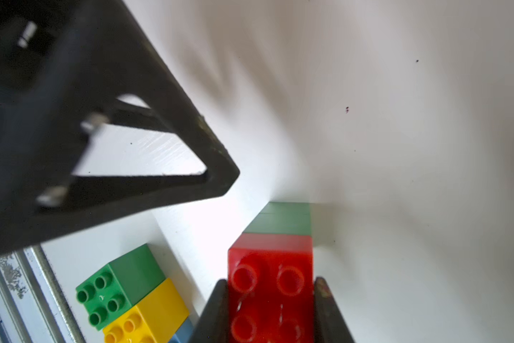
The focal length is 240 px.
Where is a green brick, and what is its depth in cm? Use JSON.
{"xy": [131, 276], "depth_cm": 16.8}
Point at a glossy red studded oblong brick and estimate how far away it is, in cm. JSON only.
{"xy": [269, 260], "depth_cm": 8.7}
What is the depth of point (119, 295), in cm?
16.0
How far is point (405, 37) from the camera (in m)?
0.17
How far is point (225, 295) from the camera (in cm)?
8.7
